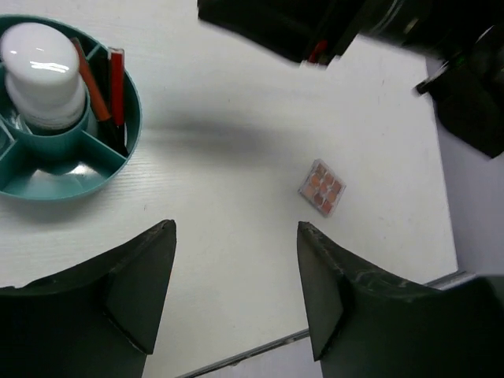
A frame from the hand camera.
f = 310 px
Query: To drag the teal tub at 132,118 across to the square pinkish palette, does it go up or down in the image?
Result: down
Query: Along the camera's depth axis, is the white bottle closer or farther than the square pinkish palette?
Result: closer
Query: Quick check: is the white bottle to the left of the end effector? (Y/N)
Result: Y
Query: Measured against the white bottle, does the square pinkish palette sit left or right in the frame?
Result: right
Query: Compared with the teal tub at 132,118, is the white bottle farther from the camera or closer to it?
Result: closer
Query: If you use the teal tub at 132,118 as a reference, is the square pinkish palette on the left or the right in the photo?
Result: right
